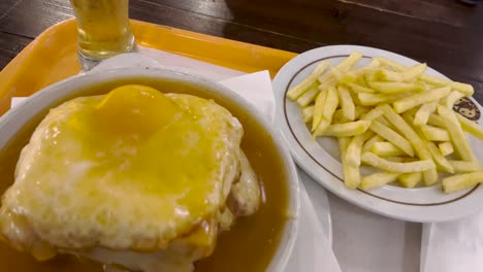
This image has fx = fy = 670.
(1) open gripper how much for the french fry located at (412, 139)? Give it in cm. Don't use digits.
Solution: one centimetre
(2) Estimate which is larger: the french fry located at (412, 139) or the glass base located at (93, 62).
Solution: the french fry
